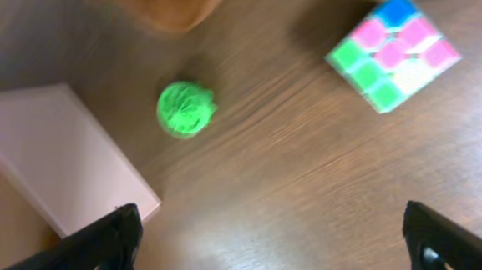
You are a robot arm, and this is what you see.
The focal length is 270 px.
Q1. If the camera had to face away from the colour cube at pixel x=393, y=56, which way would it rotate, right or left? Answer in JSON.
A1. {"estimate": "left"}

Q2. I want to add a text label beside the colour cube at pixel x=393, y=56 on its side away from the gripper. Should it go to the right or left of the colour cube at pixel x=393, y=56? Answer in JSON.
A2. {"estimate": "right"}

